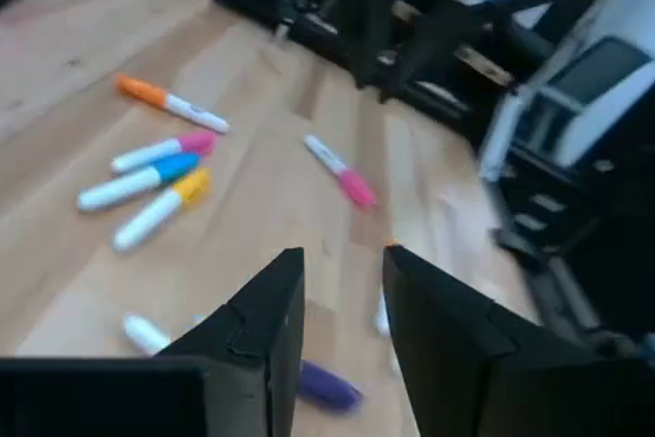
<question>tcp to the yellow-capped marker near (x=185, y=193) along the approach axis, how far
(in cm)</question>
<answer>about 15.4 cm</answer>
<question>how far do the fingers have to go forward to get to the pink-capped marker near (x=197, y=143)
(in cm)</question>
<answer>about 21.2 cm</answer>
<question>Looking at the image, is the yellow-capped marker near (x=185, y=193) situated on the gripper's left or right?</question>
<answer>left</answer>
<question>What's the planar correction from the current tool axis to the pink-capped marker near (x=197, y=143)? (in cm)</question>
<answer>left by 8.7 cm, down by 2.1 cm</answer>
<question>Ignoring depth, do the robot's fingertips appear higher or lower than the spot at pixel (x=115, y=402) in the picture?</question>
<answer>higher</answer>
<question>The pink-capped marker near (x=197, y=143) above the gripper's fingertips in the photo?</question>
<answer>yes</answer>
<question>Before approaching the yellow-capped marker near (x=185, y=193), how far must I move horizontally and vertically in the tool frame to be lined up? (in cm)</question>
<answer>left by 8.3 cm, down by 3.7 cm</answer>
